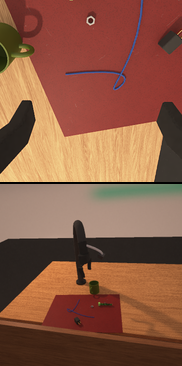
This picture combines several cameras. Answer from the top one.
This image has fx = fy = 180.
In this wrist-cam shot, is the plug right of the fingers?
Answer:
yes
Looking down the gripper's axis, how far ahead of the tips is the nut, in millimeters? Leave out the unit.
Answer:
269
Estimate how much forward motion is left before the fingertips draw even with the plug. Measure in millimeters. Leave out the unit.
Answer:
243
